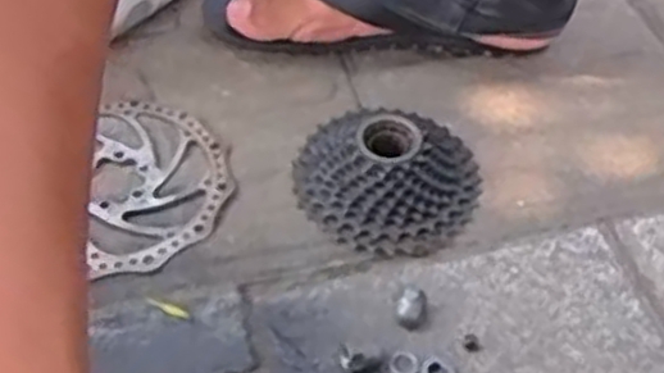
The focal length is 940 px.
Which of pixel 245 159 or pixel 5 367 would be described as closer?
pixel 5 367

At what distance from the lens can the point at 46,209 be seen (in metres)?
0.240

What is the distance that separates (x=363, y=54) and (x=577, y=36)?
178 millimetres

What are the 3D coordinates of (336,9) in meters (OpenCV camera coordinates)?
(0.003, -0.129, 0.681)

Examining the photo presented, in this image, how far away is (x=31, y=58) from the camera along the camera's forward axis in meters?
0.232

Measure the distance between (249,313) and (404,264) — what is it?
0.334 feet

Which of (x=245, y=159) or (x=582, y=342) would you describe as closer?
(x=582, y=342)

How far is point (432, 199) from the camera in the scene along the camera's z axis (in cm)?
61.0

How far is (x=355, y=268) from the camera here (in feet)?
1.940

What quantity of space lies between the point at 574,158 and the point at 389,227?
154 millimetres

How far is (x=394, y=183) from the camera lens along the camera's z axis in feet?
1.960

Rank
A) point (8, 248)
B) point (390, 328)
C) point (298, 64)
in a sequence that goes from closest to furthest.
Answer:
point (8, 248) < point (390, 328) < point (298, 64)

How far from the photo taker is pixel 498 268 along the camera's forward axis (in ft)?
1.944

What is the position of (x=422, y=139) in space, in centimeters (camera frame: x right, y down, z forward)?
(5.8, -3.1, 60.5)

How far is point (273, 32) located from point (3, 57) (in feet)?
1.548

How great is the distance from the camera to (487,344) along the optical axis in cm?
55.6

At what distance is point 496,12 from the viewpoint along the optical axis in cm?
65.9

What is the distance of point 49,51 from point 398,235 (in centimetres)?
38.4

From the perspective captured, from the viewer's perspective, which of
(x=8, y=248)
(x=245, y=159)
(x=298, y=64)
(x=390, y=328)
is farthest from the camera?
(x=298, y=64)

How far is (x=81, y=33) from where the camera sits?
24.1cm

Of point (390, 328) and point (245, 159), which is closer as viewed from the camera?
point (390, 328)

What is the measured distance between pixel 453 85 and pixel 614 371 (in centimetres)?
24.9

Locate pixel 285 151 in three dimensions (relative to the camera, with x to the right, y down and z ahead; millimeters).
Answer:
(-32, -24, 650)
